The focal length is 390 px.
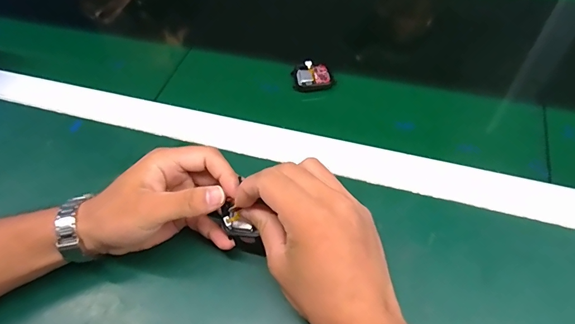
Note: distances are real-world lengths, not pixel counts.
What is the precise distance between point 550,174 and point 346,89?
21.1 cm

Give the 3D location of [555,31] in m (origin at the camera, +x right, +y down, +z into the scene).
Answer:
(0.429, -0.208, 0.617)

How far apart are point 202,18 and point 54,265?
1234 millimetres

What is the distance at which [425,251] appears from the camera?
313 mm

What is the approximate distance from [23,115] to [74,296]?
0.231 metres

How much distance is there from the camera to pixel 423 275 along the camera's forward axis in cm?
30.6

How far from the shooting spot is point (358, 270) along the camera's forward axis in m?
0.228

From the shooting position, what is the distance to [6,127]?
422 mm

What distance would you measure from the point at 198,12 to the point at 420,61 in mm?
788

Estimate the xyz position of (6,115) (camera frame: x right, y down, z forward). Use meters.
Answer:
(-0.315, -0.052, 0.433)

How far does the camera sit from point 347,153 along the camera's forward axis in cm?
37.5

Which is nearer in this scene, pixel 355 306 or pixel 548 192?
pixel 355 306

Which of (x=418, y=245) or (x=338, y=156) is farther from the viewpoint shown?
(x=338, y=156)

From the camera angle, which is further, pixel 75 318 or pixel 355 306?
pixel 75 318

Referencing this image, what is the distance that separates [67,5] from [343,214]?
1409 millimetres

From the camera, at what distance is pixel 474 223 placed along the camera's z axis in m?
0.320

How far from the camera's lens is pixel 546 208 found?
329mm

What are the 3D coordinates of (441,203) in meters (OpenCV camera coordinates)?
(0.134, 0.036, 0.337)

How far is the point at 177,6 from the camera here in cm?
131.9

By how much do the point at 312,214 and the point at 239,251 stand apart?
12.7 cm

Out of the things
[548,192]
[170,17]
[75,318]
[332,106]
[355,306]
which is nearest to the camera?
[355,306]

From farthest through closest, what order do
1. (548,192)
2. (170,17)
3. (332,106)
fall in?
(170,17) → (332,106) → (548,192)

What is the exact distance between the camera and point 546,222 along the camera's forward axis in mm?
321
